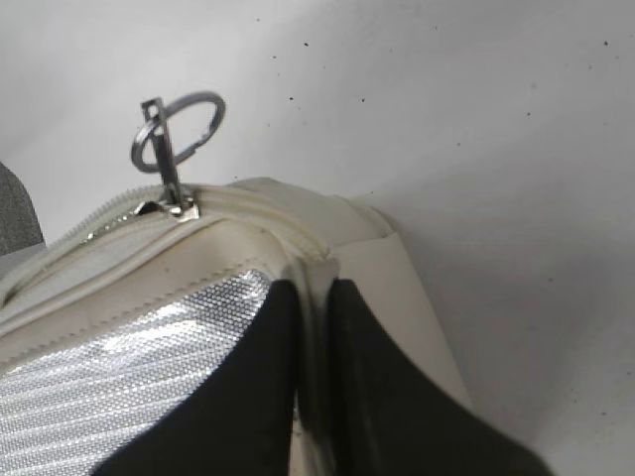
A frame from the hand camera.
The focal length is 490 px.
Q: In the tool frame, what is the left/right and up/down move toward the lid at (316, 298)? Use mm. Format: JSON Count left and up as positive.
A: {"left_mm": 0, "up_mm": 12}
